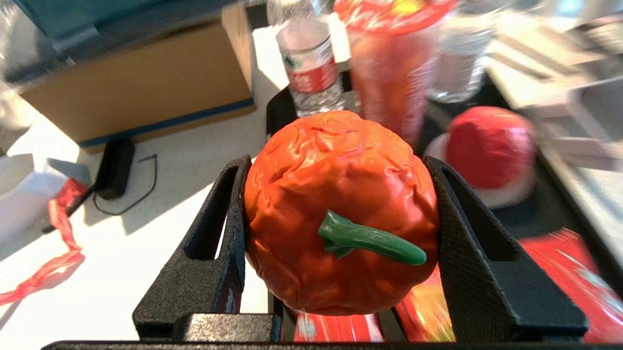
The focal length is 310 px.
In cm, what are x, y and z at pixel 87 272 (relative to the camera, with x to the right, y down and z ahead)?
(-27.4, 11.6, 38.7)

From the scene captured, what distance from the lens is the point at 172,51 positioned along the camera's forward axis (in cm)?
39.9

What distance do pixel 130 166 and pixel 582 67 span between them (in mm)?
655

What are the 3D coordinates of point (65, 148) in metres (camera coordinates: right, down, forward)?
(-0.409, -0.049, 0.528)

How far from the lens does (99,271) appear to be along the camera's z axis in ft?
1.263

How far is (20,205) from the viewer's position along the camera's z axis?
42.4 cm

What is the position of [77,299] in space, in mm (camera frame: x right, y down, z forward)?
(-271, 141, 367)

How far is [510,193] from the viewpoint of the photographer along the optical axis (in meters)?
0.333

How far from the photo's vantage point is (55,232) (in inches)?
17.02

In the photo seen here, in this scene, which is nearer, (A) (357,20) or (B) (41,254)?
(A) (357,20)

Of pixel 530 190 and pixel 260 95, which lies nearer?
pixel 530 190

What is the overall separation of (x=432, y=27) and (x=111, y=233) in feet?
1.443

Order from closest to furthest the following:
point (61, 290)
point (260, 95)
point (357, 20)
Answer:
point (357, 20), point (61, 290), point (260, 95)

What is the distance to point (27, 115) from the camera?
0.581m

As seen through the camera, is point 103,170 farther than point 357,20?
Yes

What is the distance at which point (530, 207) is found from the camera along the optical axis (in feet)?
1.083

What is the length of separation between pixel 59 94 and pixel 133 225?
0.646ft

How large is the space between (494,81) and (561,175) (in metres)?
0.161

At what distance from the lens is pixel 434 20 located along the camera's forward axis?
245mm

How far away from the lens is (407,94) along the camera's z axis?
0.995 feet

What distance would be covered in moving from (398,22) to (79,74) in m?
0.389

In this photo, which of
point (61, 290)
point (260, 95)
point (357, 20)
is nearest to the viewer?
point (357, 20)

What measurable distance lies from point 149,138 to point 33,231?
0.647 feet
